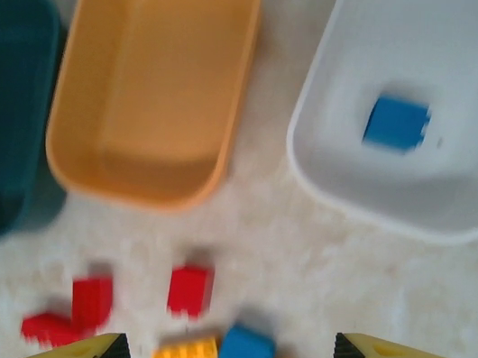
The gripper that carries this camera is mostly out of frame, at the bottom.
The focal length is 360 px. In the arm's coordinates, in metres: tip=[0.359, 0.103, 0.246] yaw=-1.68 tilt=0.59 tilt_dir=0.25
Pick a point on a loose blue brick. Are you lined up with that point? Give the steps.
Loose blue brick: at (245, 350)
Going straight down, the gripper lands at: (289, 279)
Gap right in the image ≈ -0.035 m
Gap up in the image ≈ -0.056 m
Image right, in the arm's axes = (cos(yaw), sin(yaw)) = (cos(-1.68), sin(-1.68)) = (-0.109, -0.994)
Image up, in the arm's axes = (-sin(yaw), cos(yaw)) = (0.994, -0.109)
Move = gap right · image right + gap up · image up = -0.035 · (-0.109, -0.994) + (-0.056) · (0.994, -0.109) = (-0.052, 0.041) m
Target = tip + move = (0.359, 0.103) + (-0.052, 0.041) = (0.307, 0.144) m
Length of the move = √((-0.052)² + 0.041²) = 0.066 m
Lined up (within 0.02 m)? 0.066 ≥ 0.02, so no
